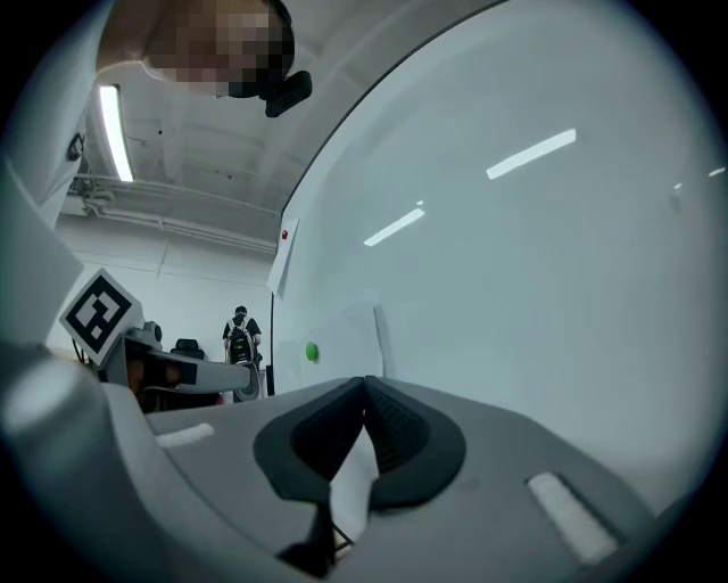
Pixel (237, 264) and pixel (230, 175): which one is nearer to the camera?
Pixel (230, 175) is in front.
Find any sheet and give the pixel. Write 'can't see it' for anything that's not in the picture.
(350, 338)
